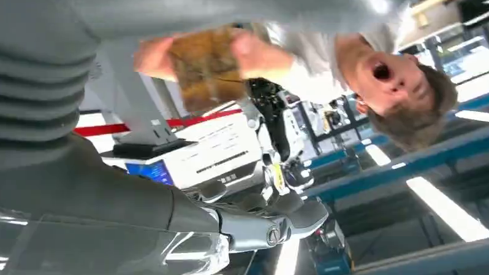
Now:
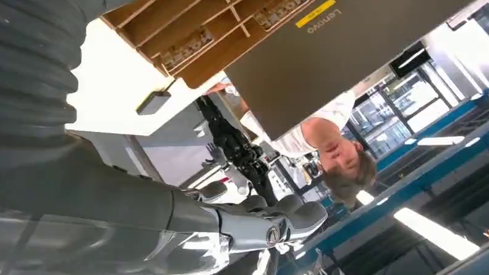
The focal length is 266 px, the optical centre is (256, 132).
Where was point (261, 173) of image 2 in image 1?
[276, 109]
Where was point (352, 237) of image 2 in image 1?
[357, 193]
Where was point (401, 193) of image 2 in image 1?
[421, 162]
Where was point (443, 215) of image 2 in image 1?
[460, 192]
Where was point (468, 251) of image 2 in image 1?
[477, 235]
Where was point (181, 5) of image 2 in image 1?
out of view
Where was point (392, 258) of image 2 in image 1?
[392, 222]
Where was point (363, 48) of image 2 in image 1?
out of view
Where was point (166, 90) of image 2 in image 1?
out of view
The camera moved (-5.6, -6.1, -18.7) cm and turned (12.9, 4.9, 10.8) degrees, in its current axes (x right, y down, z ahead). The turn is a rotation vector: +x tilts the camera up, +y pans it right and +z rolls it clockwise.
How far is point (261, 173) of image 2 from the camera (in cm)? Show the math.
Match in image 1: (276, 109)
Lens distortion: small
Without the rotation = (276, 109) rotated by (-12.9, -4.9, -10.8) degrees = (254, 168)
Parallax in x = 254 − 261 = -7 px, too small to triangulate
Depth ≈ 216.8 cm
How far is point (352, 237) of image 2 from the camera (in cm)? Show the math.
Match in image 1: (357, 193)
Lens distortion: small
Without the rotation = (357, 193) rotated by (-12.9, -4.9, -10.8) degrees = (354, 238)
Parallax in x = 354 − 352 = 2 px, too small to triangulate
Depth ≈ 357.7 cm
